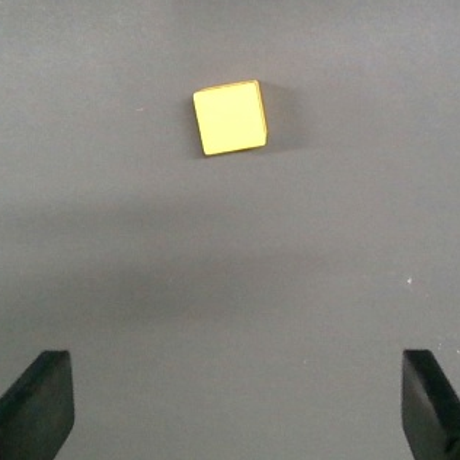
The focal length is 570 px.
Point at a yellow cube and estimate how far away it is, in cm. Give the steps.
Pixel: (232, 117)
Edges: (224, 84), (237, 150)
Size in the image = √((237 − 224)² + (150 − 84)²) = 67 px
True size ≈ 5.2 cm
Distance from the camera = focal length × true size / size in the image = 570 × 5.2 / 67 = 44.2 cm
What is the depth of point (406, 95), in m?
0.482
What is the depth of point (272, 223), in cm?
50.6
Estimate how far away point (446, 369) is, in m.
0.530
